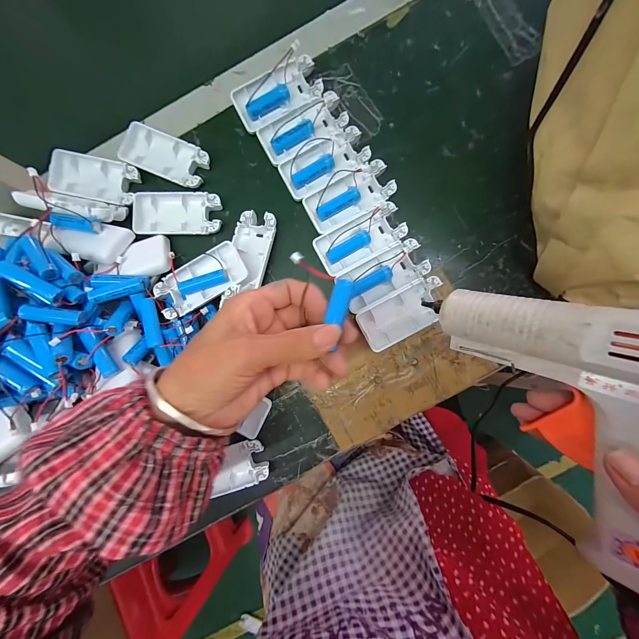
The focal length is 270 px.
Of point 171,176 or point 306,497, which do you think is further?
point 306,497

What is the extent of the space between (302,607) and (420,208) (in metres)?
0.407

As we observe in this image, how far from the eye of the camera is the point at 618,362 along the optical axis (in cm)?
14.8

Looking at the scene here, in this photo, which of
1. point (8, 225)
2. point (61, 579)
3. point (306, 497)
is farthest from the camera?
point (306, 497)

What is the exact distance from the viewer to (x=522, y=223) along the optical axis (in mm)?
293

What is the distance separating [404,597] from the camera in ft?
0.732

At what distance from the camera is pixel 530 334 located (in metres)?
0.173

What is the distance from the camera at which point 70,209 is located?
0.858 ft

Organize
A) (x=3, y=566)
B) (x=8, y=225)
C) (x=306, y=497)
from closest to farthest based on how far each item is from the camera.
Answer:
(x=3, y=566) → (x=8, y=225) → (x=306, y=497)

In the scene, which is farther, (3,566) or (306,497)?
(306,497)

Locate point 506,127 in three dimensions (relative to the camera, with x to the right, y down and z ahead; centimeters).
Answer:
(20.1, -20.6, 29.3)

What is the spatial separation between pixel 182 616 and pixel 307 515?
634 mm

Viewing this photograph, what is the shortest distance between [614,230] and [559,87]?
11.1 cm

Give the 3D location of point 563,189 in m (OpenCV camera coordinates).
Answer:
(0.196, -0.104, 0.219)

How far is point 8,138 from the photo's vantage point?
0.567 m

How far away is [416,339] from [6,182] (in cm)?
43.4

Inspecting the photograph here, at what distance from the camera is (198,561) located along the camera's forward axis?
1.090 metres

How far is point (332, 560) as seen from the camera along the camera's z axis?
26.9 cm

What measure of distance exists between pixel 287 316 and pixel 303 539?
294mm

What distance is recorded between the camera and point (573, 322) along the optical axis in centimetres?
15.9

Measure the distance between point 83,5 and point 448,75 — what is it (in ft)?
2.624

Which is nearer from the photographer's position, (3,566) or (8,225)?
(3,566)

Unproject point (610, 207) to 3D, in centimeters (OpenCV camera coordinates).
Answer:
(20.6, -7.9, 19.3)
